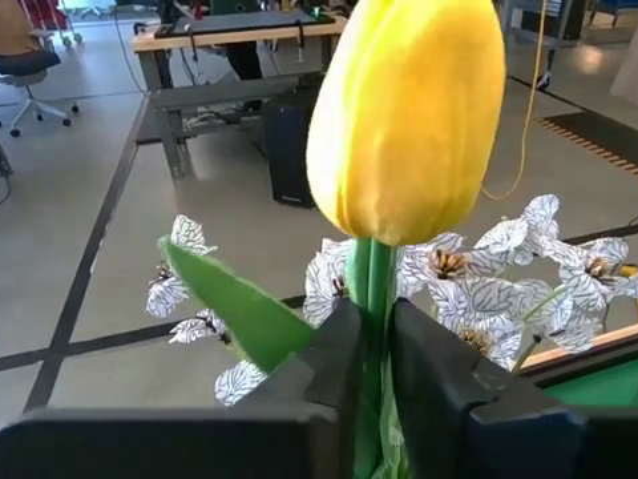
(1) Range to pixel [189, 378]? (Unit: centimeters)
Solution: Pixel [189, 378] sits about 151.2 cm away.
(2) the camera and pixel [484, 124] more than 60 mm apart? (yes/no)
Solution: Yes.
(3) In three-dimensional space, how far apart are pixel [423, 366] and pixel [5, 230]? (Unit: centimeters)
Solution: Roughly 289.0 cm in a straight line.
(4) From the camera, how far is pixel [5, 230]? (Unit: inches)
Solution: 94.1 in from the camera.
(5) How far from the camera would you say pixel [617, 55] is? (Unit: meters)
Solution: Maybe 4.625 m.
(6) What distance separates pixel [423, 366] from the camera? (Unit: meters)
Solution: It's roughly 0.072 m from the lens.
